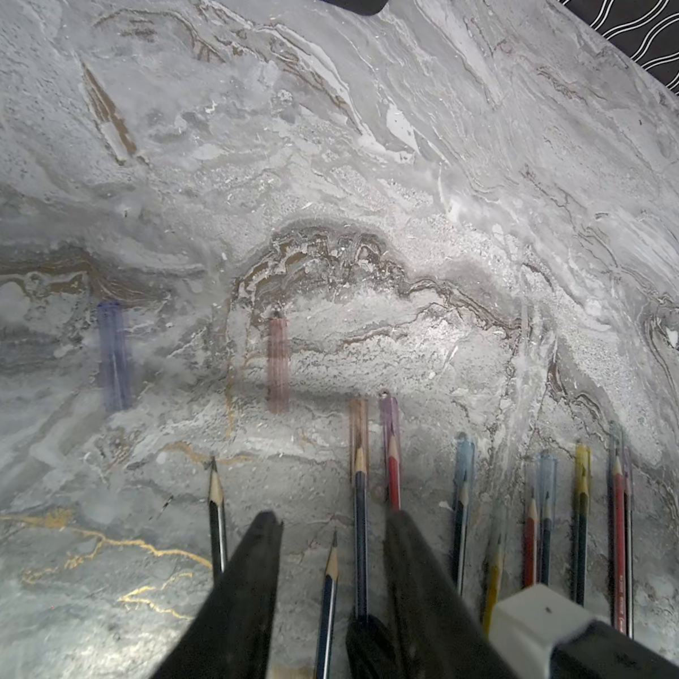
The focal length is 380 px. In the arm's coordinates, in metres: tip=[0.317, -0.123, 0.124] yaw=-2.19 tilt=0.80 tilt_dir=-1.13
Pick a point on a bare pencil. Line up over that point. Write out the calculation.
Bare pencil: at (329, 588)
Going straight down, the gripper lands at: (239, 473)
Offset right in the picture ~ 0.049 m
Offset up in the picture ~ -0.057 m
Picture right, in the arm's axes = (cos(yaw), sin(yaw)) = (cos(-2.19), sin(-2.19)) = (-0.580, -0.814)
Picture up, in the arm's axes = (-sin(yaw), cos(yaw)) = (0.814, -0.580)
Move = offset right * picture right + offset up * picture up = 0.049 * (-0.580, -0.814) + (-0.057) * (0.814, -0.580) = (-0.075, -0.007) m
Goal = tip + move = (0.317, -0.123) + (-0.075, -0.007) = (0.242, -0.130) m
Distance to move = sqrt((-0.075)**2 + (-0.007)**2) = 0.075 m
Already lined up (within 0.02 m)? 0.075 >= 0.02, so no
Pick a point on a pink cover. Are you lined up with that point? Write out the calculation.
Pink cover: at (279, 364)
Going straight down, the gripper lands at: (239, 473)
Offset right in the picture ~ 0.019 m
Offset up in the picture ~ 0.051 m
Picture right, in the arm's axes = (cos(yaw), sin(yaw)) = (cos(-2.19), sin(-2.19)) = (-0.580, -0.814)
Picture up, in the arm's axes = (-sin(yaw), cos(yaw)) = (0.814, -0.580)
Move = offset right * picture right + offset up * picture up = 0.019 * (-0.580, -0.814) + 0.051 * (0.814, -0.580) = (0.030, -0.045) m
Goal = tip + move = (0.317, -0.123) + (0.030, -0.045) = (0.347, -0.168) m
Distance to move = sqrt(0.030**2 + (-0.045)**2) = 0.054 m
Lined up (within 0.02 m)? 0.054 >= 0.02, so no
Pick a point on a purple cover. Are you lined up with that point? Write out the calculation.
Purple cover: at (112, 352)
Going straight down, the gripper lands at: (239, 473)
Offset right in the picture ~ -0.060 m
Offset up in the picture ~ 0.053 m
Picture right, in the arm's axes = (cos(yaw), sin(yaw)) = (cos(-2.19), sin(-2.19)) = (-0.580, -0.814)
Picture up, in the arm's axes = (-sin(yaw), cos(yaw)) = (0.814, -0.580)
Move = offset right * picture right + offset up * picture up = -0.060 * (-0.580, -0.814) + 0.053 * (0.814, -0.580) = (0.078, 0.018) m
Goal = tip + move = (0.317, -0.123) + (0.078, 0.018) = (0.395, -0.105) m
Distance to move = sqrt(0.078**2 + 0.018**2) = 0.080 m
Lined up (within 0.02 m)? 0.080 >= 0.02, so no
